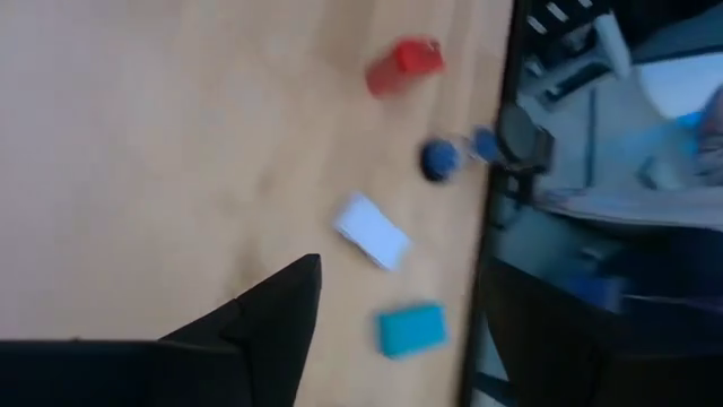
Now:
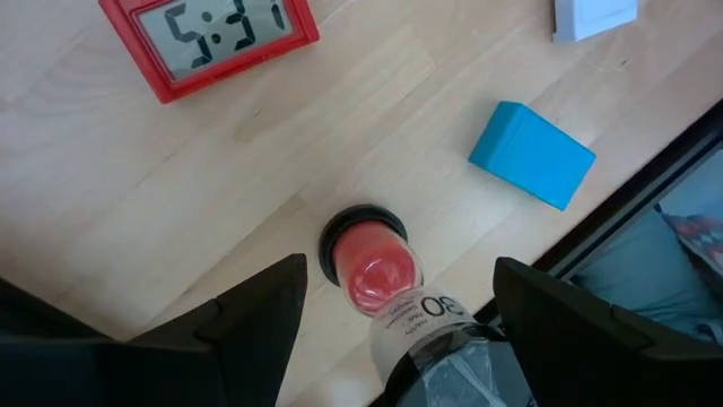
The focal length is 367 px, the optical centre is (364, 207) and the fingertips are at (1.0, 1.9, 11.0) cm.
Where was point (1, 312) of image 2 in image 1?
out of view
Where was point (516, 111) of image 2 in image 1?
[389, 319]
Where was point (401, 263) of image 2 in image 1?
out of view
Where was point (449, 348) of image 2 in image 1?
out of view
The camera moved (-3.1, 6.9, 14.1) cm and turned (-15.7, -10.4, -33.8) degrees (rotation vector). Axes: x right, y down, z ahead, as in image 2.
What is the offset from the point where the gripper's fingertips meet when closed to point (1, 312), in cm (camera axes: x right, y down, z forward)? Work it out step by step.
Same point in image 1: out of view, so can't triangulate
Estimated depth ≈ 14.0 cm
Right of the camera ≈ -14.0 cm
Down from the camera ≈ 4.0 cm
From the fingertips = (right, down, depth) − fingertips = (-14.0, 4.0, 14.0) − (1.0, 1.9, 11.0) = (-15.0, 2.1, 3.0) cm
Between the fingers? no
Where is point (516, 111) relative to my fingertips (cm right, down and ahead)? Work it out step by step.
Same point in image 1: (389, 319)
Lens distortion: small
Corrected for the turn = (389, 319) rotated by (15.7, 10.4, 33.8) degrees = (414, 235)
Disparity in y = 235 − 111 = 124 px
Pixels from centre = 235 − 207 = 28 px
Depth = (focal length × move down − pixels from centre × move ahead) / disparity = (367 × 6.9 − 28 × 14.1) / 124 = (2532.3 − 394.8) / 124 = 2137.5 / 124 = 17.2 cm
Right of the camera = (x − centre x) × depth / focal length = (516 − 364) × 17.2 / 367 = 7.1 cm
Down from the camera = (y − centre y) × depth / focal length = (111 − 207) × 17.2 / 367 = -4.5 cm
From the fingertips = (right, down, depth) − fingertips = (7.1, -4.5, 17.2) − (1.0, 1.9, 11.0) = (6.1, -6.4, 6.2) cm
Between the fingers? no
